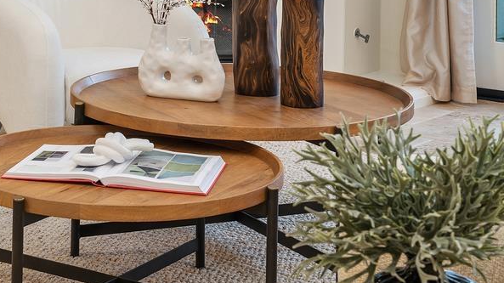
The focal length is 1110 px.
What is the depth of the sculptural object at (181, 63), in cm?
346.6
